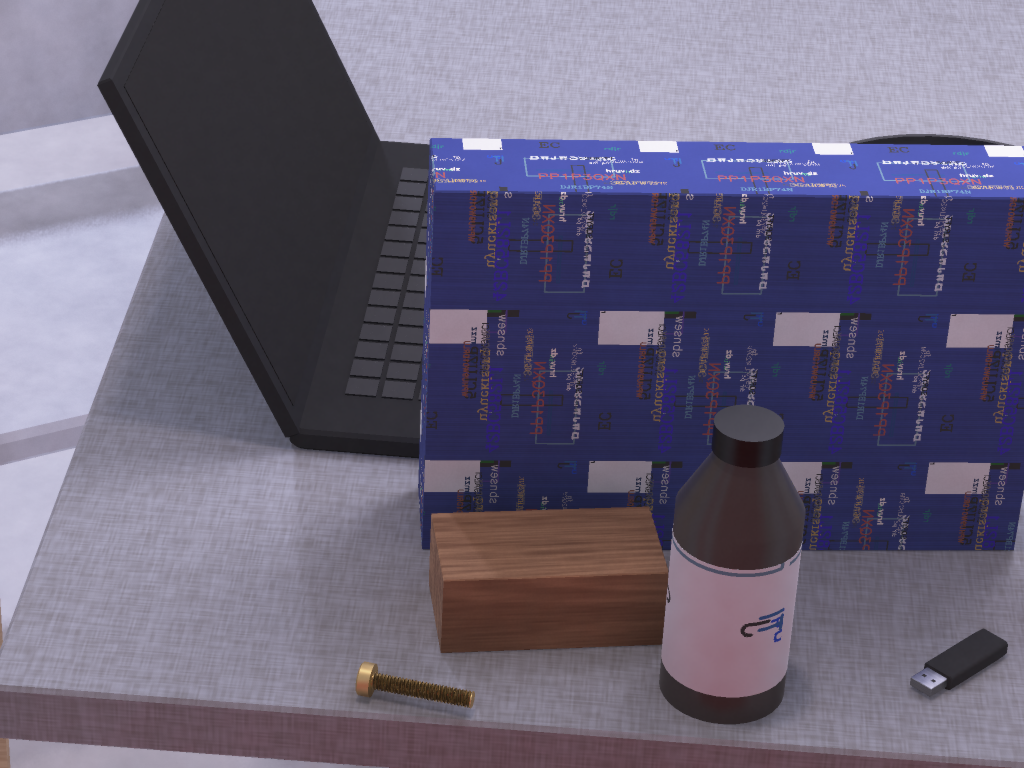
| the bottle at (733, 575) to the block at (547, 579) dist | 10 cm. |
| greater camera distance (the box at (721, 307), the point at (13, 392)) | The point at (13, 392). |
| more distant of the point at (849, 135) / the bottle at (733, 575) | The point at (849, 135). |
| the point at (544, 385) depth value | 129 cm. |
